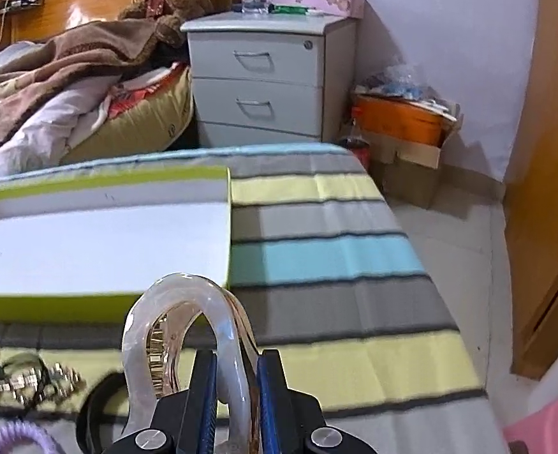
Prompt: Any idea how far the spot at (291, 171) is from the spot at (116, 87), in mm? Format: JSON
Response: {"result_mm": 798}

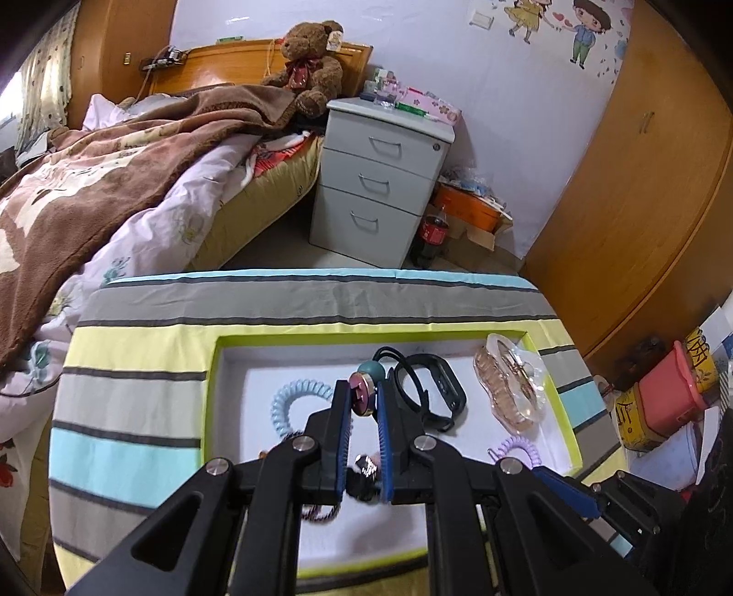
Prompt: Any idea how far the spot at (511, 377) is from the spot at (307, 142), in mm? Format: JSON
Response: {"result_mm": 910}

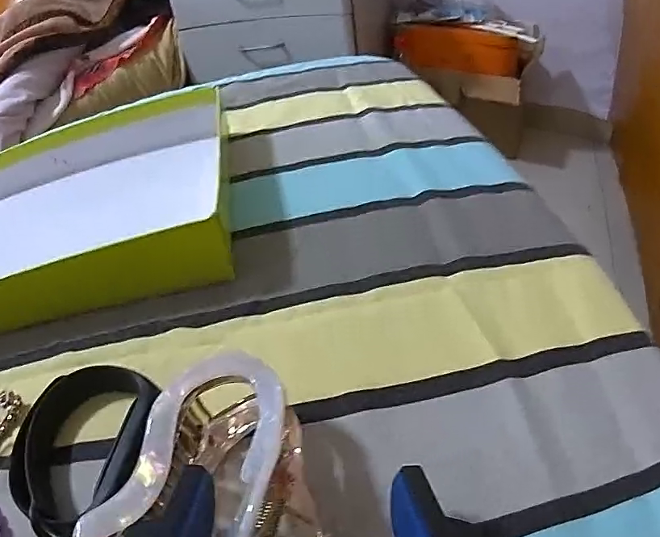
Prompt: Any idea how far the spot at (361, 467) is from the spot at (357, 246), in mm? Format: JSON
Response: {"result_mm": 100}

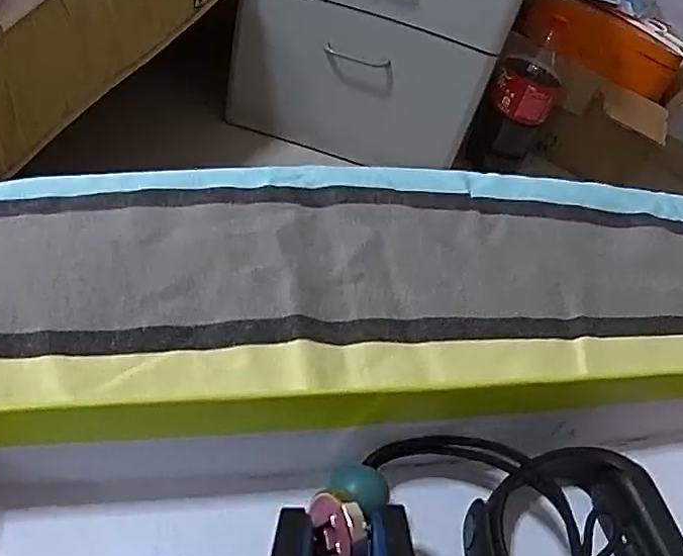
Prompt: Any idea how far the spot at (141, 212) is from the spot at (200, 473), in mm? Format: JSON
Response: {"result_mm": 88}

